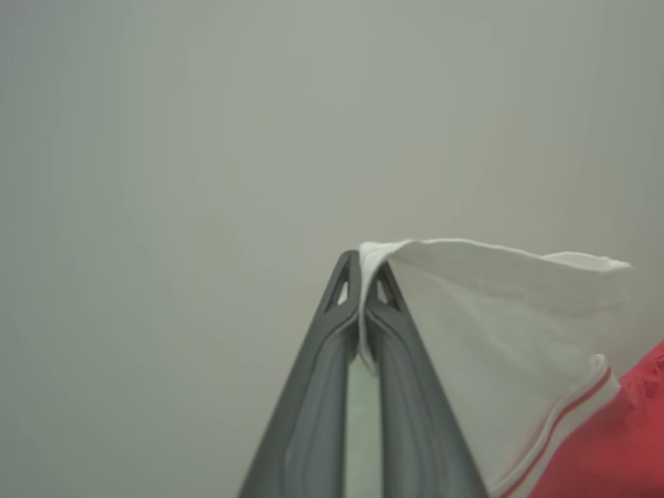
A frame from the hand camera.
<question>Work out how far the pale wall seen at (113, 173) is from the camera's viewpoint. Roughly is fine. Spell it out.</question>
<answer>fifteen inches</answer>
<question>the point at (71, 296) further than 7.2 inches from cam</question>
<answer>yes</answer>
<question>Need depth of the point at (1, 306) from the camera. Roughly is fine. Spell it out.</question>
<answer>fifteen inches</answer>
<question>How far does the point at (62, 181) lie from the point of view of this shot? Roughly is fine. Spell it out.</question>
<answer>fifteen inches</answer>
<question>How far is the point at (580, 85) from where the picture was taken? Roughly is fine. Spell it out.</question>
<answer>fourteen inches</answer>
